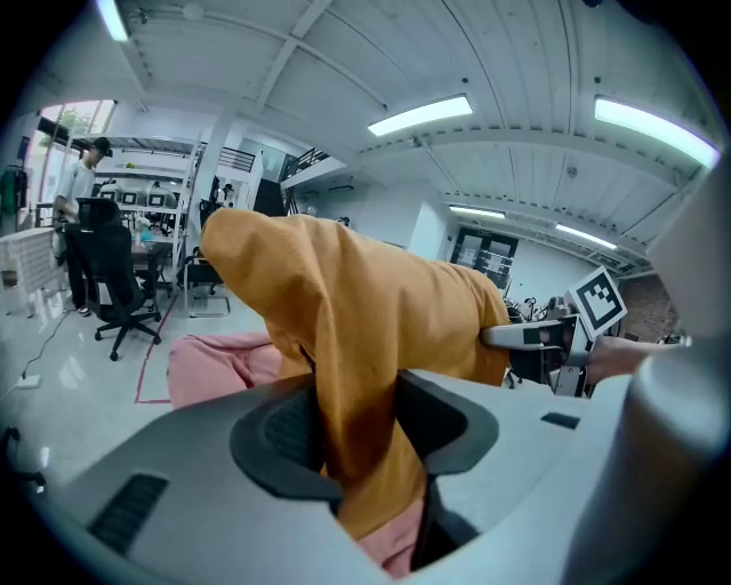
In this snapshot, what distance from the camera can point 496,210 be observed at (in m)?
2.634

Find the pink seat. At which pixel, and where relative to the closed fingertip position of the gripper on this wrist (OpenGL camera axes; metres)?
(217, 359), offset (-0.241, -0.058, -0.104)

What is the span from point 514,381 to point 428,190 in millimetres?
3752

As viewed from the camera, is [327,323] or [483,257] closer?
[327,323]

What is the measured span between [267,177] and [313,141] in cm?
593.4

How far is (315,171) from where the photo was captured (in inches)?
157.61

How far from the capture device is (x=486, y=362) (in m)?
0.141

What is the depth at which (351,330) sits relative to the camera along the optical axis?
9.5 cm

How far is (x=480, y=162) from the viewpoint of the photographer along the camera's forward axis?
1.964 meters

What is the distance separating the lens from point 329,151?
2.559m

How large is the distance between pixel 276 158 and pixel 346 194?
4.851 metres

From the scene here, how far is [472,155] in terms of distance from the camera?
74.83 inches

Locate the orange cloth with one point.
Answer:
(353, 378)

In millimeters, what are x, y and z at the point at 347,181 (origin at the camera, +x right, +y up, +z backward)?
(-467, 3134, -4489)

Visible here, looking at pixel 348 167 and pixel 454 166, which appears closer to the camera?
pixel 454 166

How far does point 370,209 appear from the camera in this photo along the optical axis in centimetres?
424.9

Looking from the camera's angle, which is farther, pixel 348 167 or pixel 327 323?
pixel 348 167

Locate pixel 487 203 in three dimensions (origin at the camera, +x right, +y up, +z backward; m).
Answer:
(2.583, 1.795, -2.942)

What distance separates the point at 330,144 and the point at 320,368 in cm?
360.3
